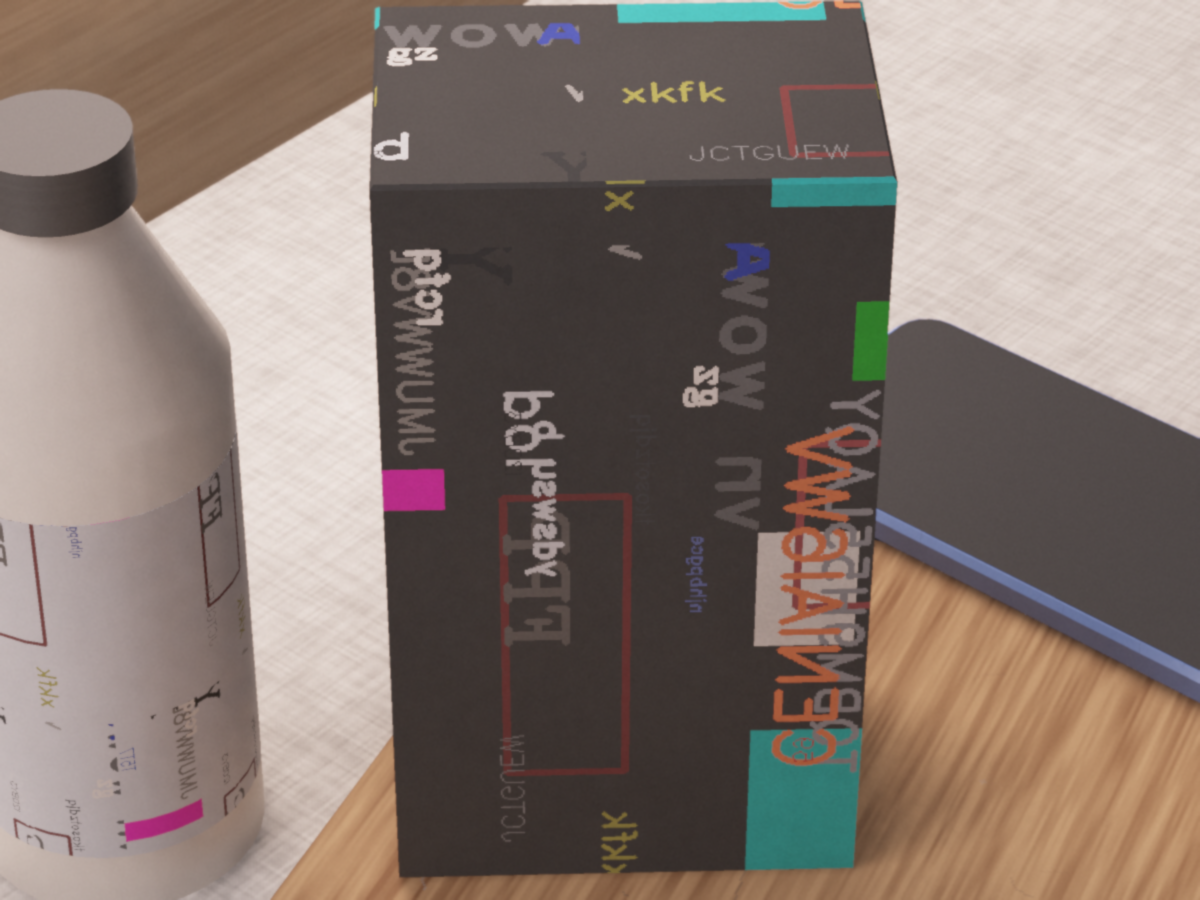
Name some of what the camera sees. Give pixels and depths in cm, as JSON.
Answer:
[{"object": "bottle", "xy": [114, 534], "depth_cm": 63.6}]

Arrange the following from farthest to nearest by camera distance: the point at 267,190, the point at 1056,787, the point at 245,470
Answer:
1. the point at 267,190
2. the point at 245,470
3. the point at 1056,787

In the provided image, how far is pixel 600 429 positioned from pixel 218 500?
77 mm

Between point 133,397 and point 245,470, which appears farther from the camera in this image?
point 245,470

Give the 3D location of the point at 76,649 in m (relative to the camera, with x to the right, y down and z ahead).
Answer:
(-0.100, 0.038, 0.650)

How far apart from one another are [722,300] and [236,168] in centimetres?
44.6

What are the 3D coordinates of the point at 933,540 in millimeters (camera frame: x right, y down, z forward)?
(76, 21, 773)

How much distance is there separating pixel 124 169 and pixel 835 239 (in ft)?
0.422

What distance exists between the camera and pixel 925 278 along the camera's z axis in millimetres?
878

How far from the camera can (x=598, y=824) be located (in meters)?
0.688

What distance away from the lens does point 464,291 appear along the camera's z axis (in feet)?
2.000

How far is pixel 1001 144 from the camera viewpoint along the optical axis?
3.054ft

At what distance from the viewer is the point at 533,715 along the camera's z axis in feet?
2.198

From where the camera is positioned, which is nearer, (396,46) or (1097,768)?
(396,46)

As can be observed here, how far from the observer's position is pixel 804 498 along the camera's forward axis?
0.640m

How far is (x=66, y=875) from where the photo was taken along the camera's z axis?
68.7cm

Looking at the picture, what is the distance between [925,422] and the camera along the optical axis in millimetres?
809

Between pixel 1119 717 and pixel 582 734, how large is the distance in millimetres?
132
